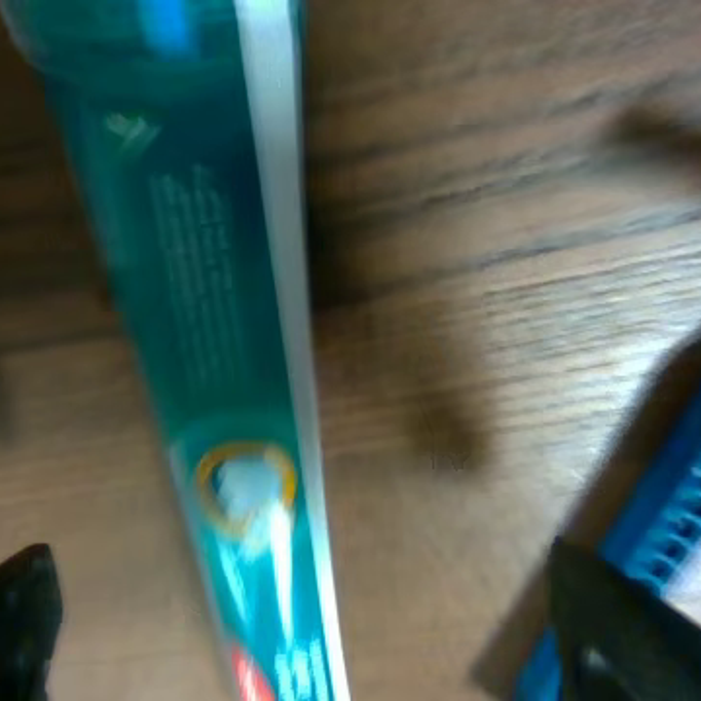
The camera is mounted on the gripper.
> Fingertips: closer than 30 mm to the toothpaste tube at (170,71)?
no
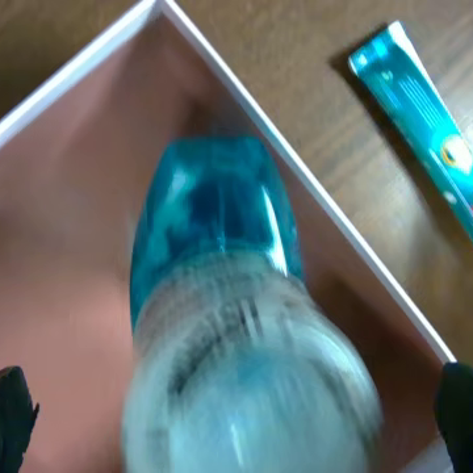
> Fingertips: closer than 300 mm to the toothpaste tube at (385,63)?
yes
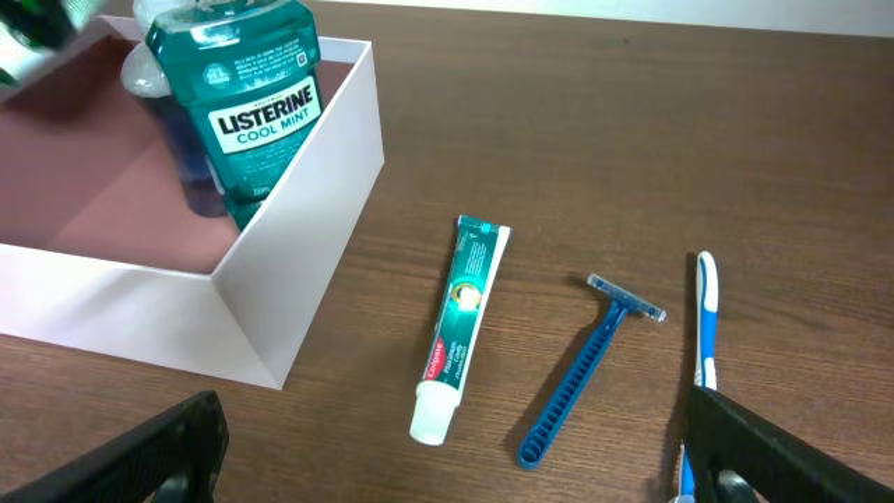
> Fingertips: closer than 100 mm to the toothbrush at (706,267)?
no
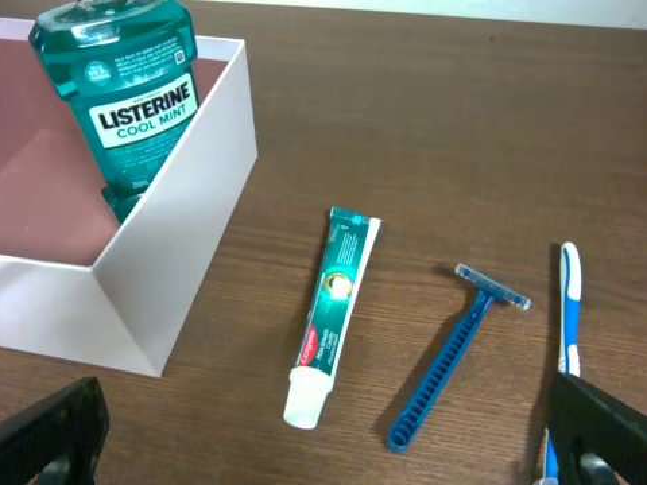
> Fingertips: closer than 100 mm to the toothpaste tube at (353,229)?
no
